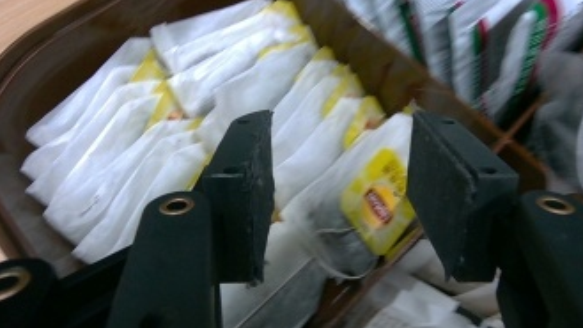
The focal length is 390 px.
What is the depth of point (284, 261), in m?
0.127
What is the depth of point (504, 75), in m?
0.131
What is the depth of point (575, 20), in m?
0.132
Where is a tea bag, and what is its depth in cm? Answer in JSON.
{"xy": [61, 119], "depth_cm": 13.1}
